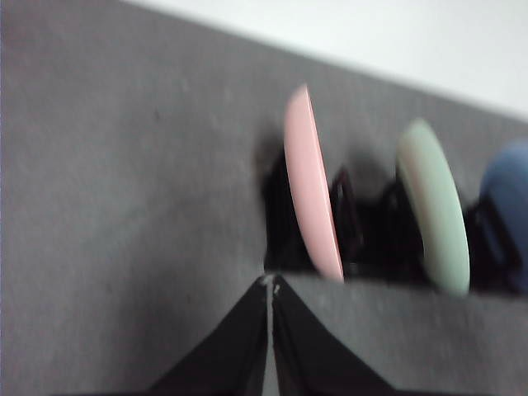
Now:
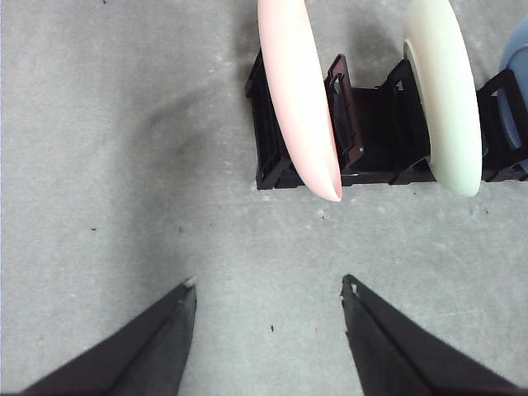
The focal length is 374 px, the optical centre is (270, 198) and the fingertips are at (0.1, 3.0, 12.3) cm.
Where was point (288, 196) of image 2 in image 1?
[292, 279]
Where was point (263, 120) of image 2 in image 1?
[275, 214]
